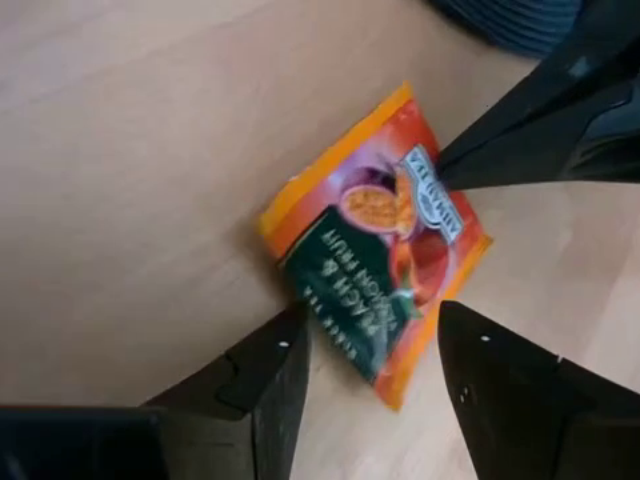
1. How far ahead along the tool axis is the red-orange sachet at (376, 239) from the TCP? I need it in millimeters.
16 millimeters
